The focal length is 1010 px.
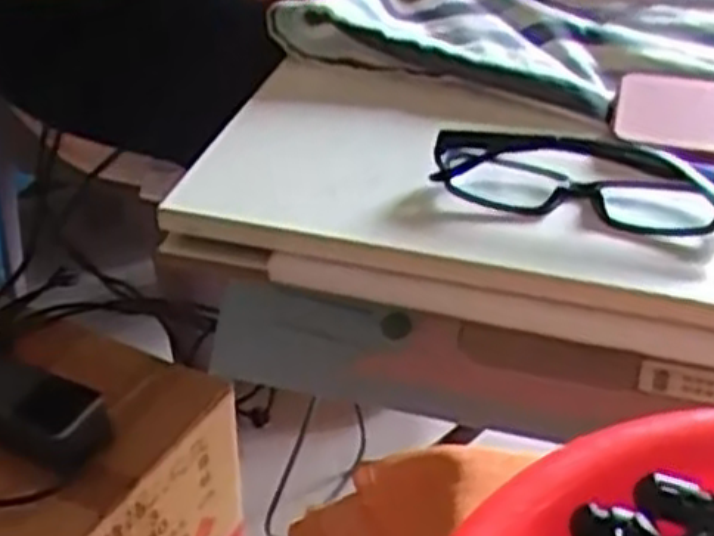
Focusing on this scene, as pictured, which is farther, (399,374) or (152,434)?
(152,434)

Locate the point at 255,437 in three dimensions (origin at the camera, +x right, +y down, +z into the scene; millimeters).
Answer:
(-108, 181, 1078)

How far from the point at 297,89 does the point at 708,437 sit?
1.142 ft

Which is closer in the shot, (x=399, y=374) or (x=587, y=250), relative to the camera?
(x=587, y=250)

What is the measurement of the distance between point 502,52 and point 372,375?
0.20 meters

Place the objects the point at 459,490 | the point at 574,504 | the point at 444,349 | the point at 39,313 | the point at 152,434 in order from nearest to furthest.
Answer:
the point at 574,504, the point at 459,490, the point at 444,349, the point at 152,434, the point at 39,313

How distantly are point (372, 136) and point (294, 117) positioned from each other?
4.5 centimetres

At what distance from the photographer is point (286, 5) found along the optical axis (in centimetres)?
62.7

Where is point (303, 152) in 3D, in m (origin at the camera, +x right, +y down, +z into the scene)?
(-0.031, -0.065, 0.573)

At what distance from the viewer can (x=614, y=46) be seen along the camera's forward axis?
1.974 feet

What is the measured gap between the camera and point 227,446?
0.87 meters

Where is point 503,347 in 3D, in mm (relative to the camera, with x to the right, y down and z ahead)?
(80, 44, 559)

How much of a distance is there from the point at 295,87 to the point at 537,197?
192 millimetres

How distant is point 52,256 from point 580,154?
627 mm

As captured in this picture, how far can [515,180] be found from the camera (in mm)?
483

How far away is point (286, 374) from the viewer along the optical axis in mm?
578

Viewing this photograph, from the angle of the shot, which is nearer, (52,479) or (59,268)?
(52,479)

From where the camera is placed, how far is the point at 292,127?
1.873 feet

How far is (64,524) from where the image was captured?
0.72 meters

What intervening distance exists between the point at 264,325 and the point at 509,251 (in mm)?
160

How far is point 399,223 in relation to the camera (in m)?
0.46

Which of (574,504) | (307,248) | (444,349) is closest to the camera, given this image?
(574,504)

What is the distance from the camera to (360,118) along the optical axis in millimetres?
577
